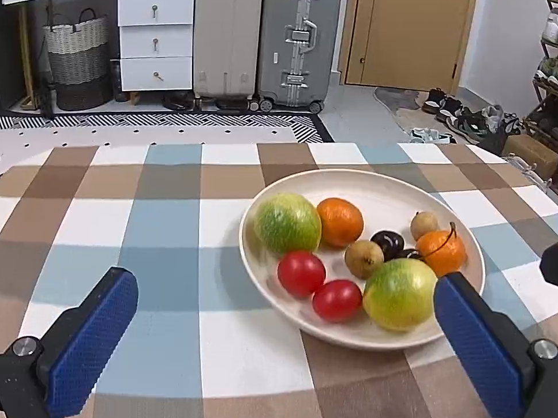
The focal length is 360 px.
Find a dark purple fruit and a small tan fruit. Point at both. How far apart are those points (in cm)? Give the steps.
Dark purple fruit: pixel (388, 240), depth ≈ 30.0 cm
Small tan fruit: pixel (363, 255), depth ≈ 27.9 cm
Offset across the image ≈ 2.9 cm
Depth offset = 30.0 - 27.9 = 2.1 cm
Total distance = √(offset across the image² + depth offset²) = √(2.9² + 2.1²) = 3.6 cm
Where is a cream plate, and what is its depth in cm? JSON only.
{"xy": [388, 203], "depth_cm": 38.3}
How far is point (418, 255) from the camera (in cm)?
28.2
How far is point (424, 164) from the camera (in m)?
0.49
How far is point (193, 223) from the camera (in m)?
0.34
